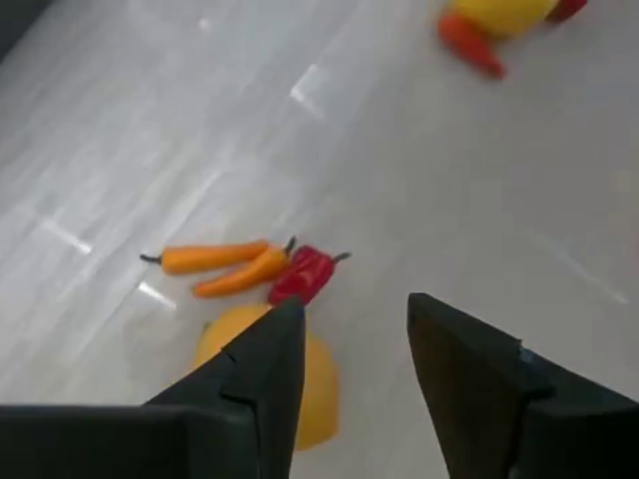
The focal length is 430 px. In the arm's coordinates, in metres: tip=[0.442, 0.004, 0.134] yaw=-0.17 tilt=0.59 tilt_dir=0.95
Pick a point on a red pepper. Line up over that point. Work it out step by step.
Red pepper: at (308, 273)
Going straight down, the gripper lands at: (265, 319)
Gap right in the picture ≈ 0.017 m
Gap up in the picture ≈ 0.022 m
Picture right, in the arm's axes = (cos(yaw), sin(yaw)) = (cos(-0.17), sin(-0.17)) = (0.986, -0.169)
Picture up, in the arm's axes = (-sin(yaw), cos(yaw)) = (0.169, 0.986)
Move = gap right × picture right + gap up × picture up = 0.017 × (0.986, -0.169) + 0.022 × (0.169, 0.986) = (0.020, 0.019) m
Target = tip + move = (0.442, 0.004) + (0.020, 0.019) = (0.462, 0.023) m
Distance to move = √(0.020² + 0.019²) = 0.028 m
Lined up before the move (within 0.02 m)? 0.028 ≥ 0.02, so no
